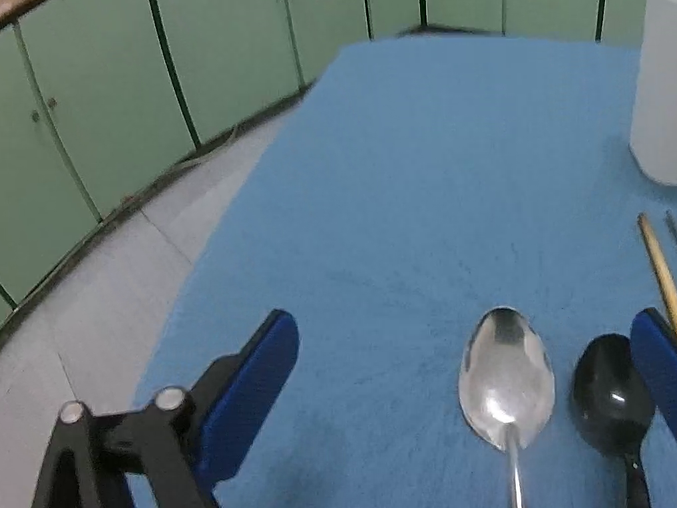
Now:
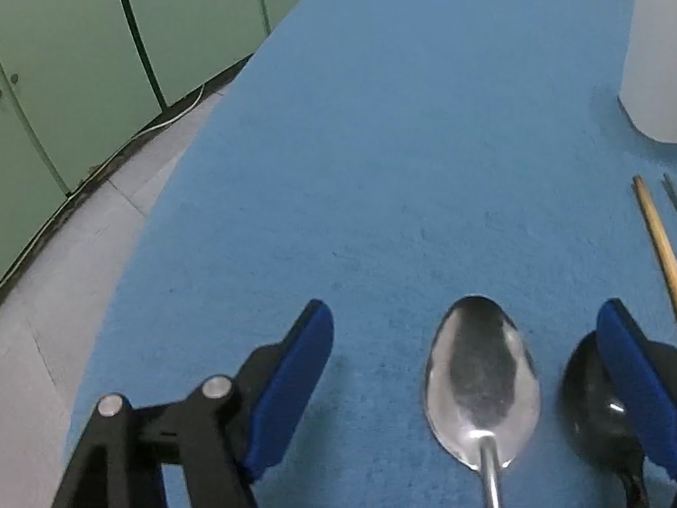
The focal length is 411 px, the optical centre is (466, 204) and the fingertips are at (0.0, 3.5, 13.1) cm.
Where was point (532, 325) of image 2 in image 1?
[548, 333]
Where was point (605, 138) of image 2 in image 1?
[614, 181]
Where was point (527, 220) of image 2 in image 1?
[544, 250]
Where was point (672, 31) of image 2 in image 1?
[670, 86]
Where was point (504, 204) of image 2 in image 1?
[524, 236]
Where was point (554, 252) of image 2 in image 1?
[568, 277]
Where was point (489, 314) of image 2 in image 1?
[514, 323]
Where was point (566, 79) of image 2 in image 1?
[581, 130]
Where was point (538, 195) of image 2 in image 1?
[555, 230]
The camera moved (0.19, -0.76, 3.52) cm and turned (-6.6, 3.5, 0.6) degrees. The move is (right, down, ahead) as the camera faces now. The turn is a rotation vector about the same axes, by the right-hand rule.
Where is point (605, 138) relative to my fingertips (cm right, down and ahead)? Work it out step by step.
In image 1: (614, 181)
Lens distortion: too large to triangulate
Depth ≈ 22.7 cm
Right of the camera ≈ 8.1 cm
Down from the camera ≈ -3.8 cm
Offset = (right, down, depth) − fingertips = (8.1, -3.8, 22.7) − (0.0, 3.5, 13.1) = (8.1, -7.3, 9.6) cm
If I closed now, would that point be between the fingertips? no
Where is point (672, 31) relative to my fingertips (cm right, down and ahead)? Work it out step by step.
In image 1: (670, 86)
Lens distortion: too large to triangulate
Depth ≈ 18.3 cm
Right of the camera ≈ 10.8 cm
Down from the camera ≈ -9.1 cm
Offset = (right, down, depth) − fingertips = (10.8, -9.1, 18.3) − (0.0, 3.5, 13.1) = (10.8, -12.6, 5.2) cm
If I closed now, would that point be between the fingertips? no
